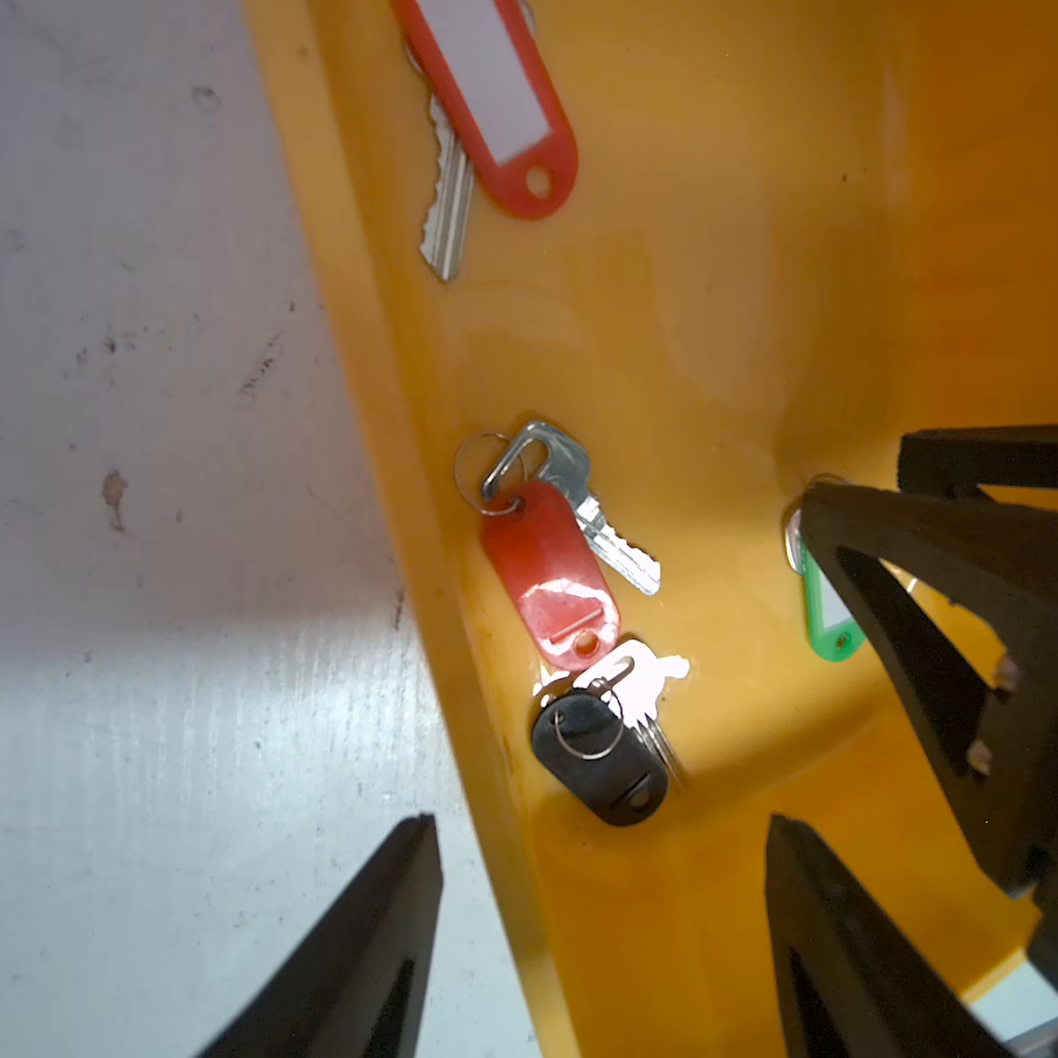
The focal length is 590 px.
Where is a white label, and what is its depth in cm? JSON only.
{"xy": [503, 119], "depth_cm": 12.0}
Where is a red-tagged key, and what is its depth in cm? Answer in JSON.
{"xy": [539, 553], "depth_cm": 13.7}
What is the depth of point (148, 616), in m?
0.12
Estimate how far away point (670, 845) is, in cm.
17.3
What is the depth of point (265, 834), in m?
0.14
